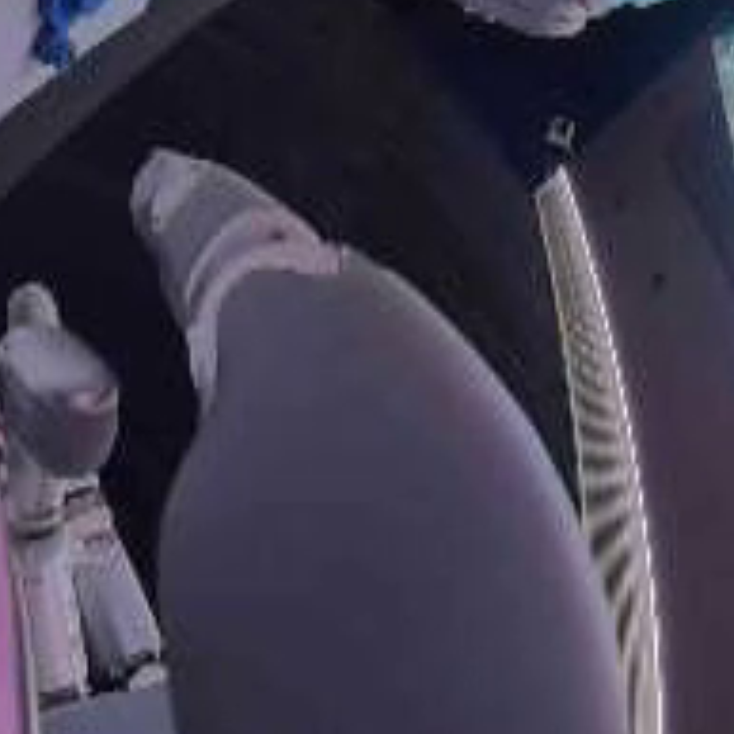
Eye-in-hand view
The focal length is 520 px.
Could you check which is nearer to the camera, the spot at pixel <74, 5> or the spot at pixel <519, 104>?
A. the spot at pixel <519, 104>
B. the spot at pixel <74, 5>
=> B
Let me know the depth of the spot at pixel <598, 309>.
A. 2.26 m
B. 4.68 m
=> A
In three-dimensional space, how far apart are the spot at pixel <13, 24> and the spot at pixel <598, 309>?
A. 1.22 m
B. 2.40 m
=> B
